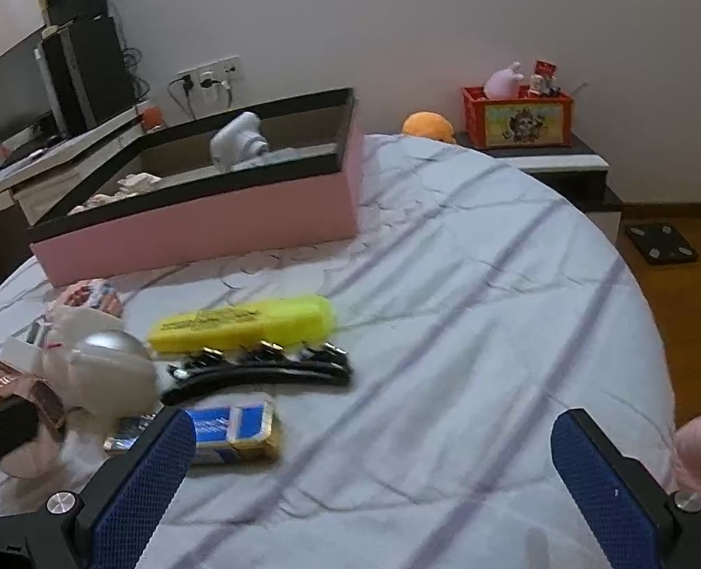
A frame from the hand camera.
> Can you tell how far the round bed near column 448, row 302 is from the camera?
It's roughly 0.205 m from the lens.
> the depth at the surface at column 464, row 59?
I'd say 1.231 m.
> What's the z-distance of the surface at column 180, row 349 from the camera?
I'd say 0.211 m.
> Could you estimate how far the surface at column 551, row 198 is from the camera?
The camera is 0.278 m from the surface at column 551, row 198.
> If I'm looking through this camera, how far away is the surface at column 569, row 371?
The depth is 0.156 m.
